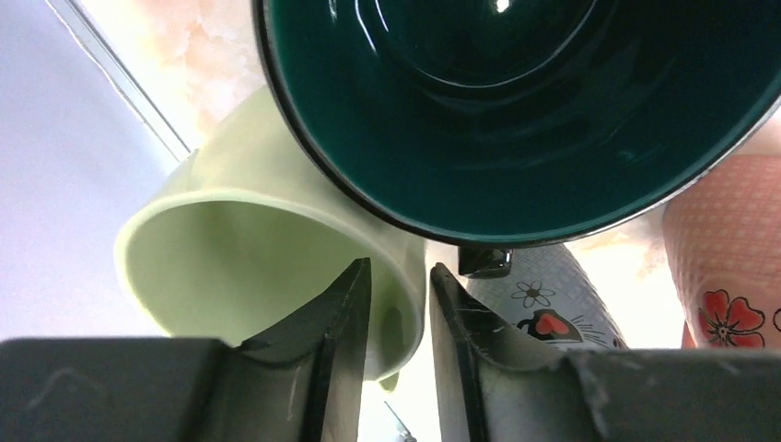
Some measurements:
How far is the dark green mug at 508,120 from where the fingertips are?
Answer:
6.7 centimeters.
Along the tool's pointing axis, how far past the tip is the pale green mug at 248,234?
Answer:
1.8 centimeters.
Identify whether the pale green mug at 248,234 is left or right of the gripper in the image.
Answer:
Left.
